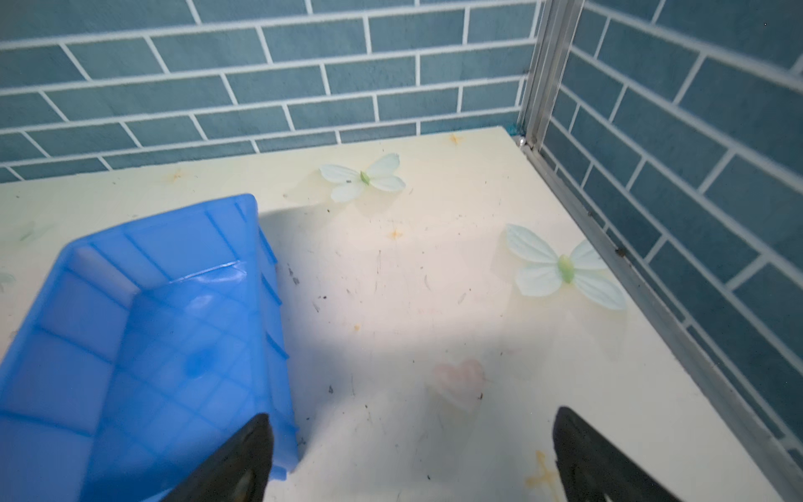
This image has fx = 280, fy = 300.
Input: how far is the hand from the blue bin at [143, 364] at the finger tips
A rough figure will do.
Output: About 23 centimetres
